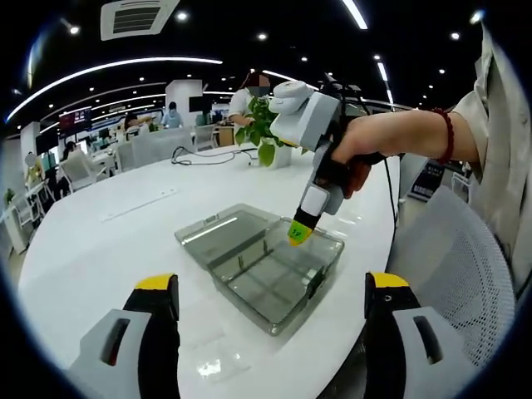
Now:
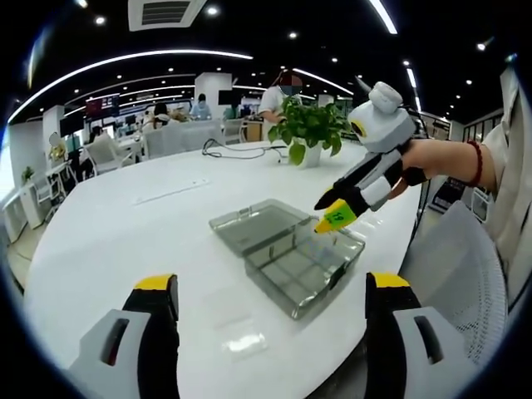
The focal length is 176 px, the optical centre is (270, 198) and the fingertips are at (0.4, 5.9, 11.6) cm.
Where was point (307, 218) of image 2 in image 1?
[277, 220]
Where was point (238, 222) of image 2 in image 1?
[205, 231]
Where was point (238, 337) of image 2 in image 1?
[213, 357]
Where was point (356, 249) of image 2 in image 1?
[335, 250]
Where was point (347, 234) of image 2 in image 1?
[323, 234]
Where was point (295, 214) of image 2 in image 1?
[265, 218]
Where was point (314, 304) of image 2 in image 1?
[294, 316]
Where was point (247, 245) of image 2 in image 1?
[214, 256]
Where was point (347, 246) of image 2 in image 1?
[324, 247]
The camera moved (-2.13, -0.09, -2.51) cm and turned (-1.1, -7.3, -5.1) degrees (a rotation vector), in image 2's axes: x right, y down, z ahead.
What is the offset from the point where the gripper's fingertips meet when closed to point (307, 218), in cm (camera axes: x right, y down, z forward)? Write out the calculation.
Same point in image 1: (277, 220)
Lens distortion: small
With the camera's turn undone = (277, 220) rotated by (1.1, 7.3, 5.1) degrees = (298, 218)
Shift in x = 298 - 307 = -9 px, too small to triangulate
Depth by eye ≈ 31.5 cm
Right of the camera = (x - centre x) · depth / focal length = (307 - 270) · 31.5 / 176 = 6.6 cm
Down from the camera = (y - centre y) · depth / focal length = (218 - 198) · 31.5 / 176 = 3.6 cm
From the fingertips = (right, down, depth) - fingertips = (6.6, 3.6, 31.5) - (0.4, 5.9, 11.6) = (6.2, -2.3, 19.9) cm
Is that point where the fingertips would close? no
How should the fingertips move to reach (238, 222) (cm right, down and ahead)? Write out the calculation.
Same point in image 1: (205, 231)
Lens distortion: too large to triangulate
Depth by eye ≈ 32.9 cm
Right of the camera = (x - centre x) · depth / focal length = (238 - 270) · 32.9 / 176 = -6.0 cm
Down from the camera = (y - centre y) · depth / focal length = (222 - 198) · 32.9 / 176 = 4.5 cm
From the fingertips = (right, down, depth) - fingertips = (-6.0, 4.5, 32.9) - (0.4, 5.9, 11.6) = (-6.4, -1.4, 21.3) cm
Is that point where the fingertips would close? no
